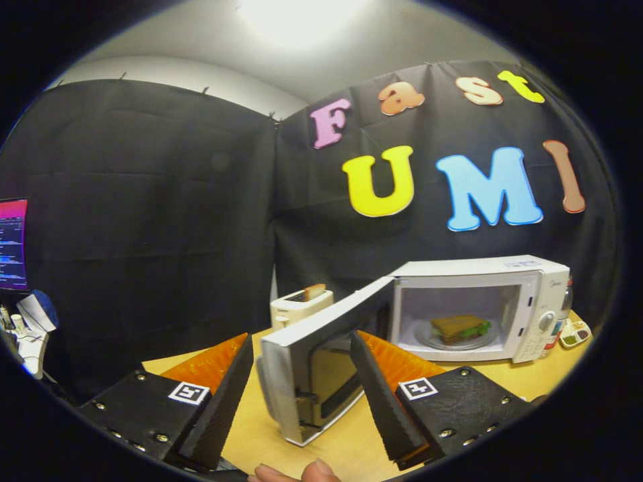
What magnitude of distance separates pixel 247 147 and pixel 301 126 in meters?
0.34

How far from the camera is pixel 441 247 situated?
2.147 ft

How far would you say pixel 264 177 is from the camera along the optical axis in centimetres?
111.5

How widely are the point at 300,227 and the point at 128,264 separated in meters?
0.78

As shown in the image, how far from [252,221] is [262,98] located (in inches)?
64.40

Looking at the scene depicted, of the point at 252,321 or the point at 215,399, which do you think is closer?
the point at 215,399

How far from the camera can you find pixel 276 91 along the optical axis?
1.79 meters

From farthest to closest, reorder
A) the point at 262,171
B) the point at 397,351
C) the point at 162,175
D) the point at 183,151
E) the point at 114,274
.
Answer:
the point at 262,171 > the point at 183,151 > the point at 162,175 > the point at 114,274 > the point at 397,351

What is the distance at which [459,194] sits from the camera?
2.011ft

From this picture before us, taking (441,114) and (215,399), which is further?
(441,114)

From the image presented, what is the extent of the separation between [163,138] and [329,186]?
0.81 metres

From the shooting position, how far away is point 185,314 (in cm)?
72.8

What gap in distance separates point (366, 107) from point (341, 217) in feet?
2.12

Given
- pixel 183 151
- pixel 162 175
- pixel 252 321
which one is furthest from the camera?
pixel 252 321

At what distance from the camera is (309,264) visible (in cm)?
101.0

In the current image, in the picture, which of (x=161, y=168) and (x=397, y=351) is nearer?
(x=397, y=351)

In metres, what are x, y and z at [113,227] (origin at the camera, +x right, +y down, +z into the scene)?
(-0.756, -0.071, 0.533)

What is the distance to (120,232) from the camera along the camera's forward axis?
1.821 ft

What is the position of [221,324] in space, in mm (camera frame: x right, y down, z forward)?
(-445, 431, 849)

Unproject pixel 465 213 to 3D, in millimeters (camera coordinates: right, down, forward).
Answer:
(471, -105, 599)

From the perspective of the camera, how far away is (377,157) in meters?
0.82

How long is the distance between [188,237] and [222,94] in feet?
5.11

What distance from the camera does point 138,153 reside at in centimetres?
59.7
